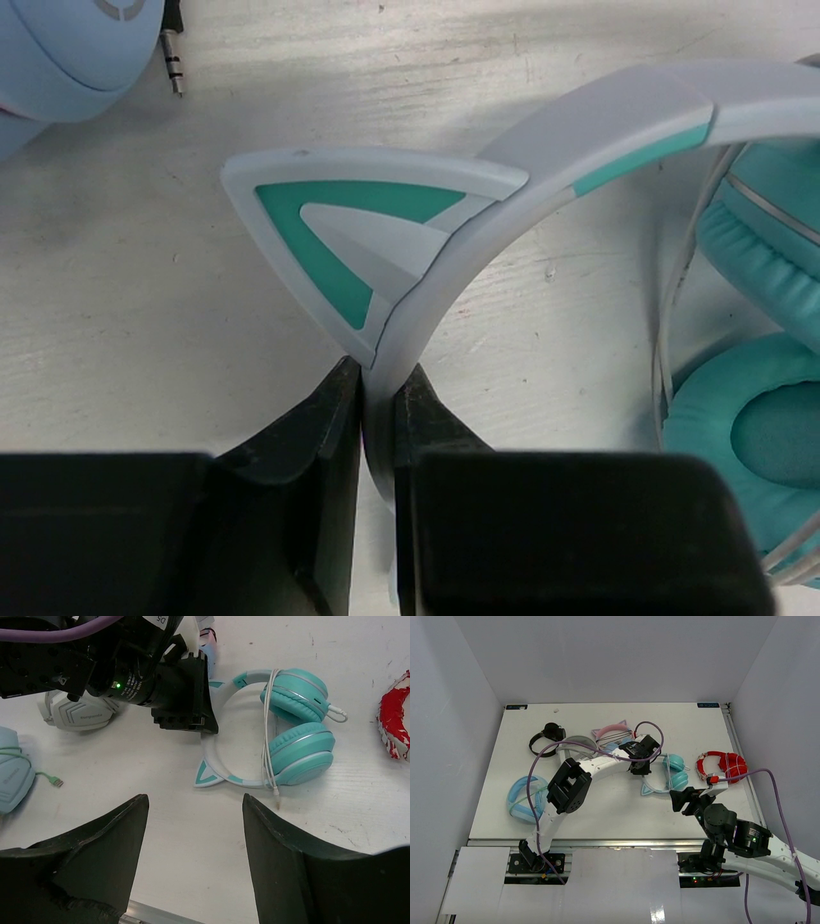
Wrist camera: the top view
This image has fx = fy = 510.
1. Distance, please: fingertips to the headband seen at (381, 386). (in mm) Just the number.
35
